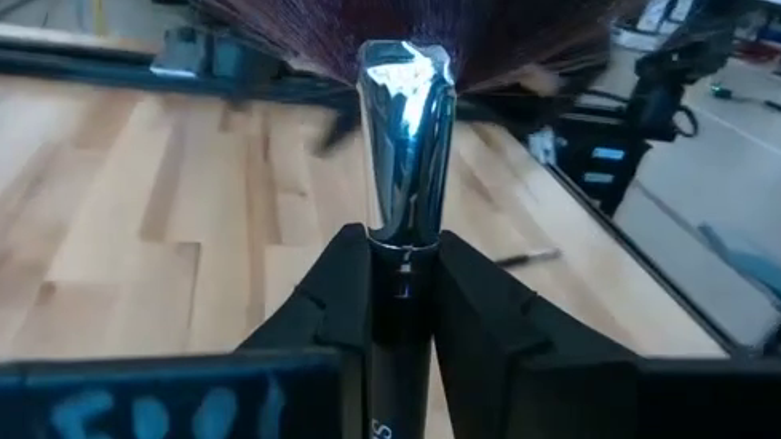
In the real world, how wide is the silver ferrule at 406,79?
15 mm
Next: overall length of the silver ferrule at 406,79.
35 mm
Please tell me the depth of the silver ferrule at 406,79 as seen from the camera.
84 mm
